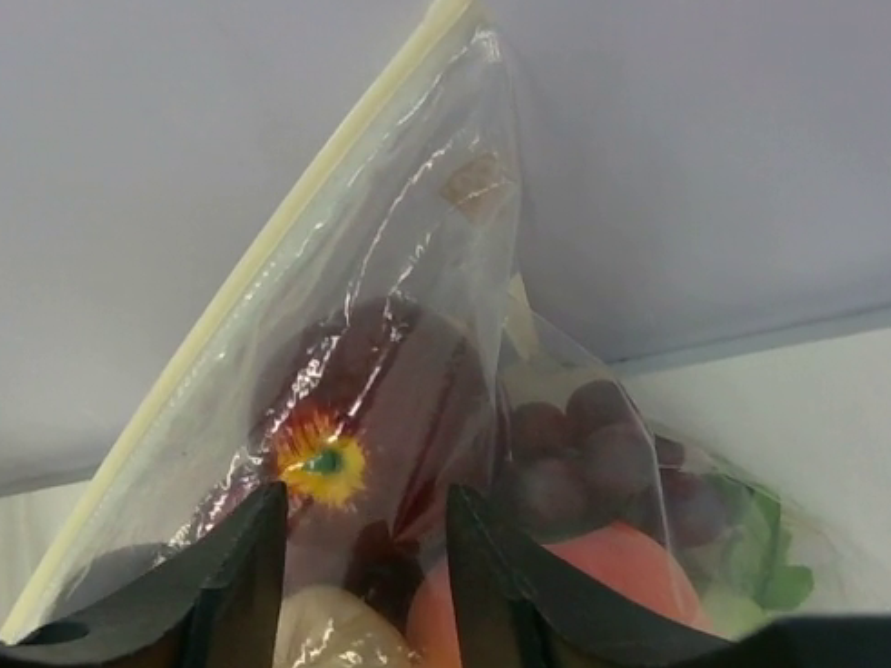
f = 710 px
If a detector's box for the dark red fruit at (539, 427) landed squarely on the beige bulb, is the box displaced to the left or right of where it belongs?

left

Reading the picture like a line of English text, which of the beige bulb or the dark red fruit at (539, 427) would you reach last?

the dark red fruit

